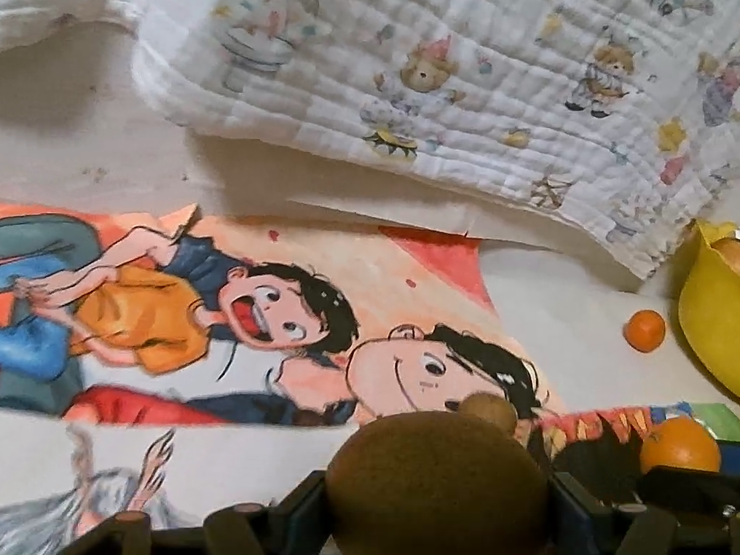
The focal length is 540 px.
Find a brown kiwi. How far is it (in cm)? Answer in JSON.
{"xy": [435, 503], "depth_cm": 13.1}
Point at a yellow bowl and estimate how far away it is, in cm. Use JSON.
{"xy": [736, 344], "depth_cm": 39.8}
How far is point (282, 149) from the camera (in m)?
0.270
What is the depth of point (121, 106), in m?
0.238
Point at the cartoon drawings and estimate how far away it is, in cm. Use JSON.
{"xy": [158, 314], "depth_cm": 24.8}
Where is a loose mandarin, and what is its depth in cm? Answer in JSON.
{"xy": [645, 330], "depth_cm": 41.5}
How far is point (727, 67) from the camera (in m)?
0.321
